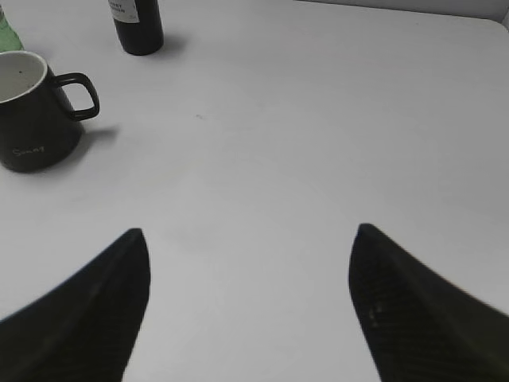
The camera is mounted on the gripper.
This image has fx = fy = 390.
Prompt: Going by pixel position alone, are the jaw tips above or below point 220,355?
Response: above

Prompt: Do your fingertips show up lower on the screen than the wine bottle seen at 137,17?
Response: yes

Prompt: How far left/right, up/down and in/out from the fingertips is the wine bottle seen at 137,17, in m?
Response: left 0.133, then up 0.051, then forward 0.425

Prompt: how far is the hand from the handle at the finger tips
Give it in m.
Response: 0.336

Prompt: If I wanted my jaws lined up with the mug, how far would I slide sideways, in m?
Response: left 0.191

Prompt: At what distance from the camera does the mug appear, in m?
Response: 0.366

